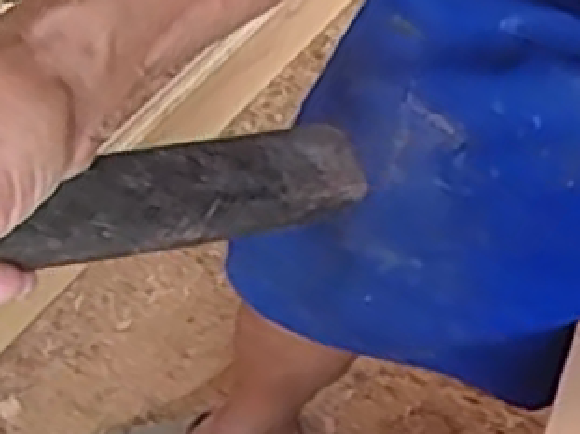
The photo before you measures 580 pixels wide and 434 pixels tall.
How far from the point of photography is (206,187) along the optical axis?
1.477 ft

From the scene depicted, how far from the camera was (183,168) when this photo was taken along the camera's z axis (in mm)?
448

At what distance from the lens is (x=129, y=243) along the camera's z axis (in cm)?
42.5

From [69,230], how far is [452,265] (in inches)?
10.95

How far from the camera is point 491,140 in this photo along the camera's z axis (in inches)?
21.92

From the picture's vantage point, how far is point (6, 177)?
1.124 ft

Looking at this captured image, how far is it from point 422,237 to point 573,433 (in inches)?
5.68

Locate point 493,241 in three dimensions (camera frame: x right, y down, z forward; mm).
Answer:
(109, 13, 579)

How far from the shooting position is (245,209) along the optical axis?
46.5 centimetres

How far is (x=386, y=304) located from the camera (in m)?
0.674

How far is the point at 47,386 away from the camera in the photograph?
1.197 m

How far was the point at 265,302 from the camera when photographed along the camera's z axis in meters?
0.755

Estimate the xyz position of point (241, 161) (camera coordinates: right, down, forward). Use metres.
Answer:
(-0.021, -0.024, 0.472)

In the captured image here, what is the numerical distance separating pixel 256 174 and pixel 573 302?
20.7 cm

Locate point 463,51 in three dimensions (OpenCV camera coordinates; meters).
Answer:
(0.088, -0.083, 0.554)
